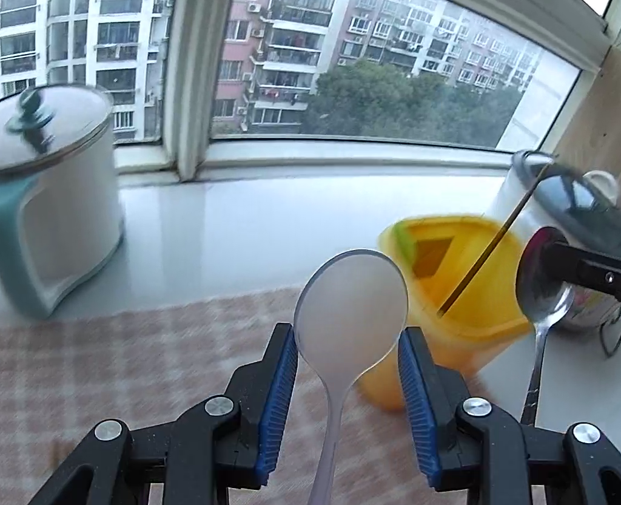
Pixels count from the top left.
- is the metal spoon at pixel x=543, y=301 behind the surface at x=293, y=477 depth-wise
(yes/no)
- no
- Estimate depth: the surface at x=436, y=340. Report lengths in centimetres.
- 21.8 cm or so.
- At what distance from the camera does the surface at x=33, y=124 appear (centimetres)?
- About 24.4 cm.
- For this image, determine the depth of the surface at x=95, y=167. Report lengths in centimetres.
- 27.7 cm.
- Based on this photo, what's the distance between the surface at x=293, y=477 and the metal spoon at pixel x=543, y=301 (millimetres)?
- Somewhere around 217 mm.
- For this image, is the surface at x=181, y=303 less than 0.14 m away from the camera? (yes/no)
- no
